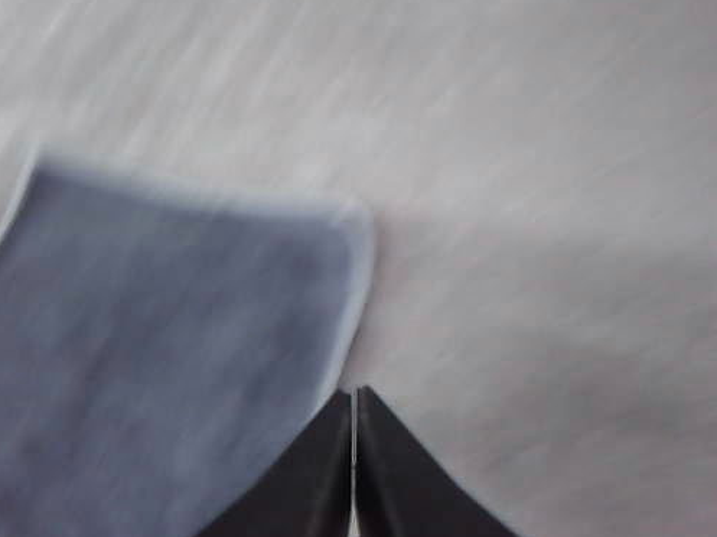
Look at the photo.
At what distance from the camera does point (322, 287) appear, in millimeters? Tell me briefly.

The depth of point (322, 287) is 328 millimeters.

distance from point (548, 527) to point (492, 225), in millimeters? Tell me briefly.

distance from point (548, 527) to point (492, 225) is roughly 138 millimeters

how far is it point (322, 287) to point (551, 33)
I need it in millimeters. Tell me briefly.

Between point (322, 287) and point (551, 33), the distance is 195 millimeters.

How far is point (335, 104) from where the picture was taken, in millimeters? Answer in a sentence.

Seen from the camera, point (335, 104) lies at a depth of 385 millimeters.

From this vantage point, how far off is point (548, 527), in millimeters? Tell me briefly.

Point (548, 527) lies at roughly 253 millimeters from the camera.

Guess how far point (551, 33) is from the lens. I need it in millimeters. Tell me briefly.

The distance between the lens and point (551, 33) is 369 millimeters.

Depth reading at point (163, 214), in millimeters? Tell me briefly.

Point (163, 214) sits 378 millimeters from the camera.

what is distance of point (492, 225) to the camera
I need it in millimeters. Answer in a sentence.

The distance between the camera and point (492, 225) comes out to 321 millimeters.

